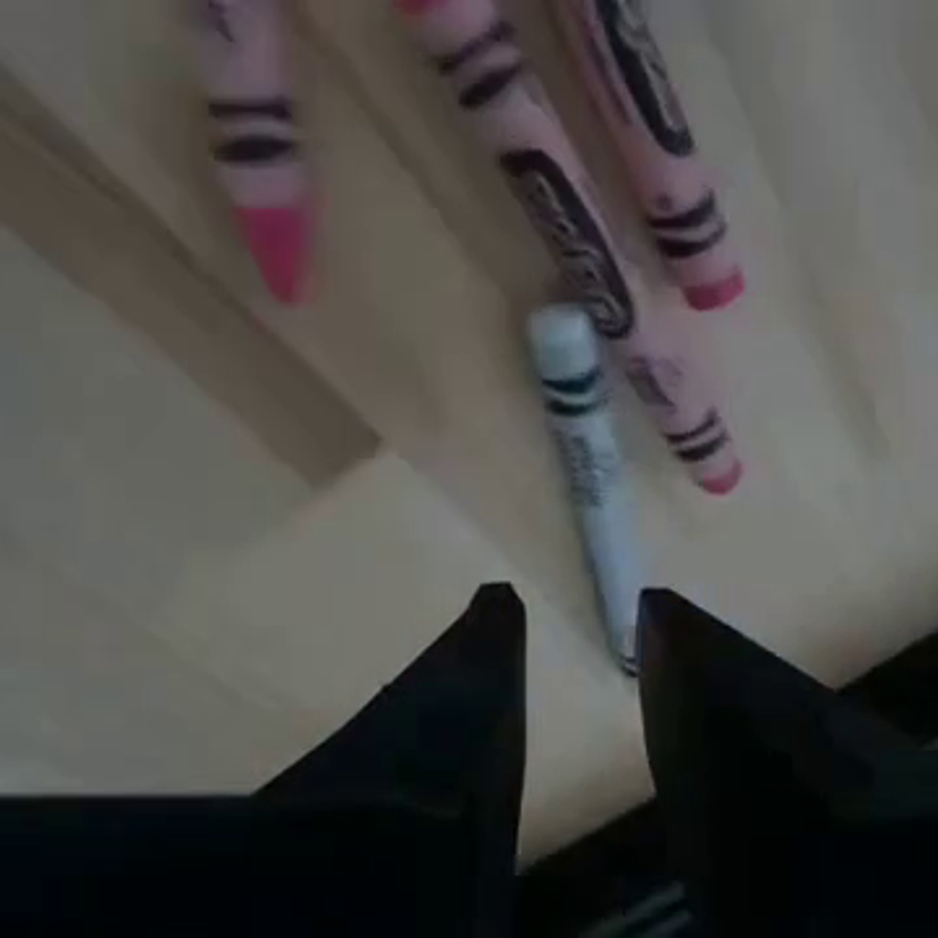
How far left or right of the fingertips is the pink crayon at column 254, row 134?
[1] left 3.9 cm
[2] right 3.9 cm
[1] left 3.9 cm
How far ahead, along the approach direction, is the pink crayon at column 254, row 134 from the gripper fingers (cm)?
0.6 cm
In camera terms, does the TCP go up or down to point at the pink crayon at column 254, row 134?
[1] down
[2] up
[2] up
